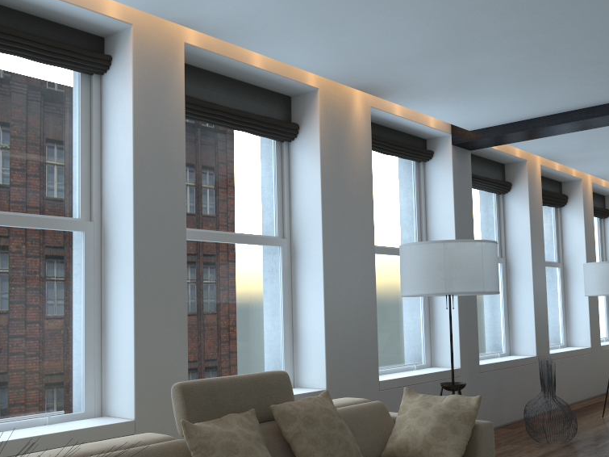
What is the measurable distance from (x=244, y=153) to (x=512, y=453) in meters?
3.44

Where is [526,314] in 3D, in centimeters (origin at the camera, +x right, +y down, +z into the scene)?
(263, 102, 845)

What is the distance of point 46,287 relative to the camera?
4.09 m

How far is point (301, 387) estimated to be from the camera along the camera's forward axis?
5.52m

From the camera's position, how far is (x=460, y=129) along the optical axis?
715 cm

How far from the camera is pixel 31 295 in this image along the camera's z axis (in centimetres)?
401

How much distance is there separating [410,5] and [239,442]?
8.46 feet

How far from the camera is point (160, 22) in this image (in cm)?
449

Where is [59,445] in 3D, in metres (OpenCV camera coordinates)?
(-1.28, 1.13, 3.69)

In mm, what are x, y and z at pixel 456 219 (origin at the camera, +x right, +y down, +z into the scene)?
(1512, -91, 7138)

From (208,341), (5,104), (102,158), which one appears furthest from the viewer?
(208,341)

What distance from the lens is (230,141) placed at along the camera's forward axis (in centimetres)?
537

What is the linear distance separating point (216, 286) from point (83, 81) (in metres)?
1.63

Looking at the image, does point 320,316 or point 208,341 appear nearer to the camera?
point 208,341

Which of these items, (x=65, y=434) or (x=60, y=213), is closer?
(x=65, y=434)

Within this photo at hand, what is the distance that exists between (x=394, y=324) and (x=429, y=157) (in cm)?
178

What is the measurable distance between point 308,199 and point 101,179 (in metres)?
1.76

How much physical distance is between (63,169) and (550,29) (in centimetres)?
313

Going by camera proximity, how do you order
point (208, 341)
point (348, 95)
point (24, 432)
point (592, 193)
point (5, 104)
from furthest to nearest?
point (592, 193) > point (348, 95) > point (208, 341) > point (5, 104) > point (24, 432)

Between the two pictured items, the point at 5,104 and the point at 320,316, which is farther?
the point at 320,316

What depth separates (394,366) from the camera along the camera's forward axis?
660cm

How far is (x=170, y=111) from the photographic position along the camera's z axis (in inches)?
176

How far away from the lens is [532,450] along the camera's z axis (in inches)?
245
